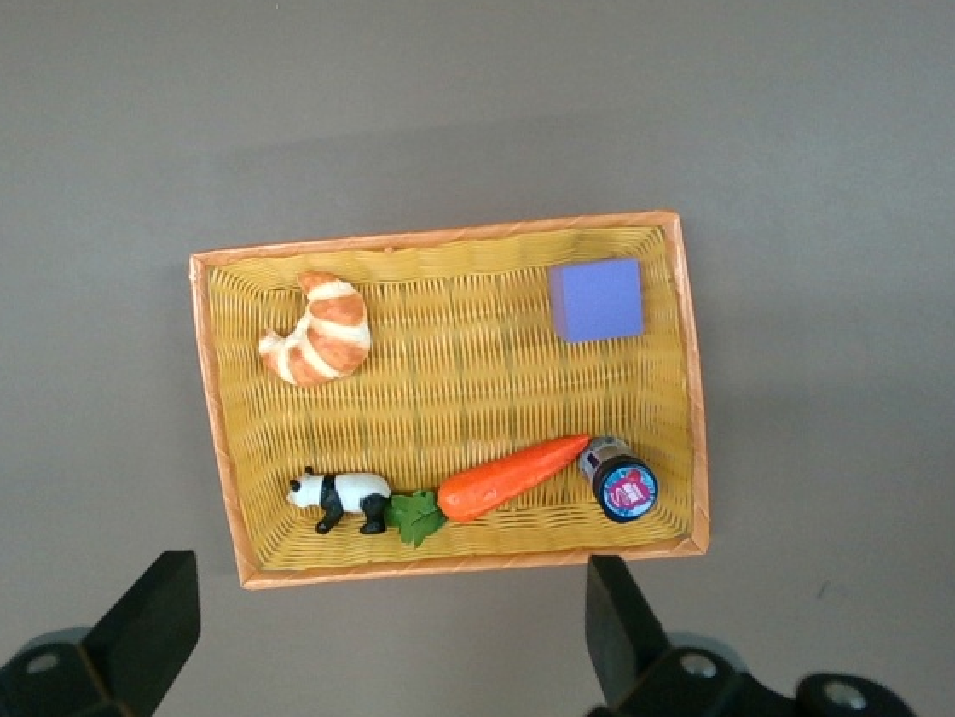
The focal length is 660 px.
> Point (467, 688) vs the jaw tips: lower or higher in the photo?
In the photo, point (467, 688) appears lower than the jaw tips.
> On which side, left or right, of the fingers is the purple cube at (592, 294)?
The answer is right.
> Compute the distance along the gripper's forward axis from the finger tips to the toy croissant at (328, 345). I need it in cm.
That'd be 38.4cm.
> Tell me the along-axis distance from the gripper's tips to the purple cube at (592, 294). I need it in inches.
Roughly 14.4in.
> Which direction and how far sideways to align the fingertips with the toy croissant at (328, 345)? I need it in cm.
Something like 7.7cm left.
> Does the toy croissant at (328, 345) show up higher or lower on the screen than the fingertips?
In the picture, the toy croissant at (328, 345) appears higher than the fingertips.
